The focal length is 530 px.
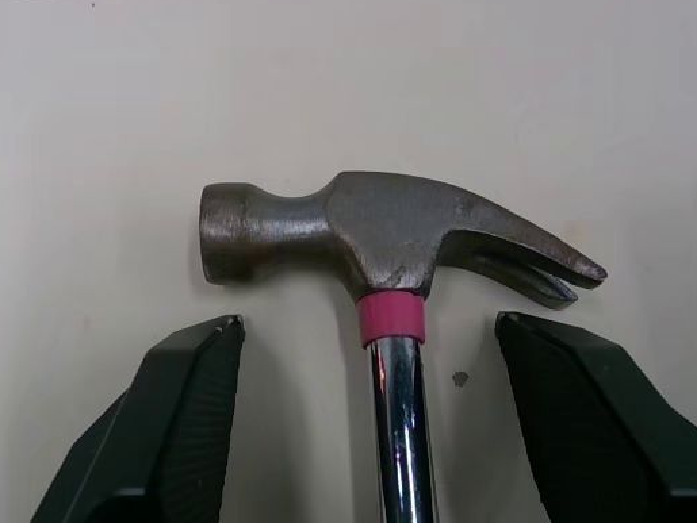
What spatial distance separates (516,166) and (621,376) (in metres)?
0.063

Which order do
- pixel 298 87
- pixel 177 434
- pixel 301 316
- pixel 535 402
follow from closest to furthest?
pixel 177 434 < pixel 535 402 < pixel 301 316 < pixel 298 87

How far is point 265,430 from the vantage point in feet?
0.326

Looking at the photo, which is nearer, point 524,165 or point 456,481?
point 456,481

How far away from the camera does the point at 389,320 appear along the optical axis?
0.312ft

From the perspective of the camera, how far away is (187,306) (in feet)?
0.356

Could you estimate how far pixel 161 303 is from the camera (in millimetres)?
108

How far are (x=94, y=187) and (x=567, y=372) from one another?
0.339 feet

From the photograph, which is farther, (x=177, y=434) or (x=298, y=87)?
(x=298, y=87)

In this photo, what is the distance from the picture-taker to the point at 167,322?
0.350 ft

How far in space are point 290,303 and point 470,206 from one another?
4.1 cm

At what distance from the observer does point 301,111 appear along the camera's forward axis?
0.418 ft

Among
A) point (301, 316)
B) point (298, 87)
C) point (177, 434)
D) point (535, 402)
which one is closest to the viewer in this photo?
point (177, 434)

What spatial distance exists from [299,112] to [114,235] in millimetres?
51

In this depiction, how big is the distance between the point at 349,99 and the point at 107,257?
0.067m

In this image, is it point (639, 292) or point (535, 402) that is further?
point (639, 292)

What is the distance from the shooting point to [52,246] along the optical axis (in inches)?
4.42

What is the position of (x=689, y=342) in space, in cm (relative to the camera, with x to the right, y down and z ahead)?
(6.9, 1.6, 10.8)

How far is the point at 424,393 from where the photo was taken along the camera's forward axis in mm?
93

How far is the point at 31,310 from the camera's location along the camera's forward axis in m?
0.107

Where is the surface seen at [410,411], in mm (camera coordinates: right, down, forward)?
(11, 26, 90)

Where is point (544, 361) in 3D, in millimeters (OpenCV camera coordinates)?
(31, 16, 85)

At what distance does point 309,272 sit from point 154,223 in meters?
0.036
